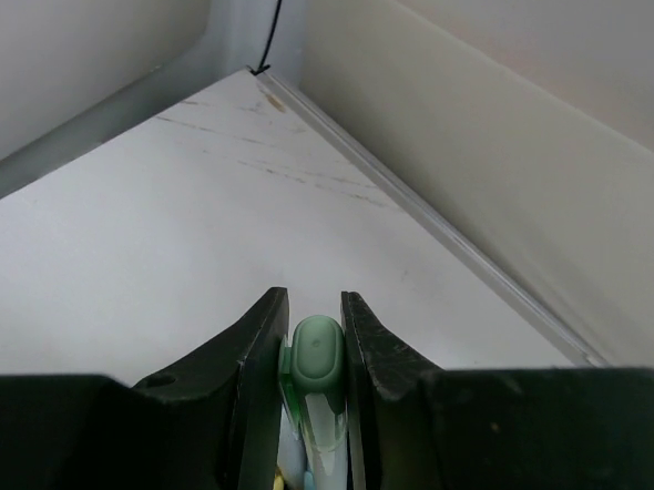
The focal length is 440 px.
Operator: Taking 30 inches as the threshold, is the spot at pixel (364, 78) beyond it from the camera? True or false?
Robot: false
Operator: Taking 25 inches as the threshold, is the spot at pixel (235, 309) beyond it from the camera? True or false?
Robot: false
Operator: Taking 40 inches as the threshold, is the spot at pixel (414, 163) beyond it from the camera? True or false?
Robot: false
